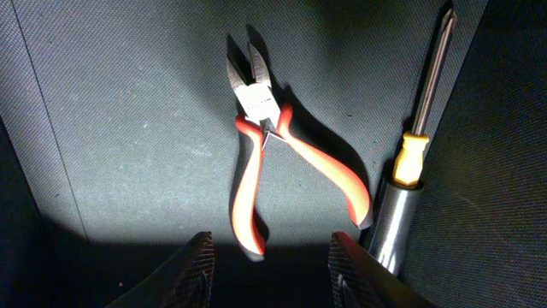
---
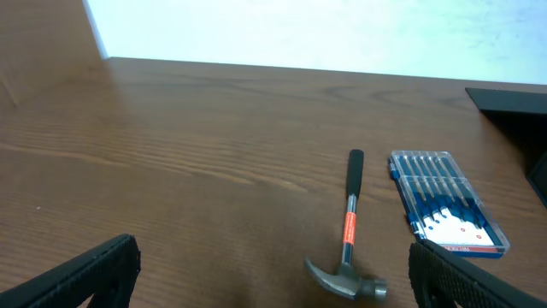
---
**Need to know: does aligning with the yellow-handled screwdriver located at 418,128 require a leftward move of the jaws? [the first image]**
no

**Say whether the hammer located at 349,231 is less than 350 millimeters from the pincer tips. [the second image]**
yes

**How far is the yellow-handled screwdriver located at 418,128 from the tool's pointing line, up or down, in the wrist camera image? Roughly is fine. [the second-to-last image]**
Moving 28 millimeters up aligns it.

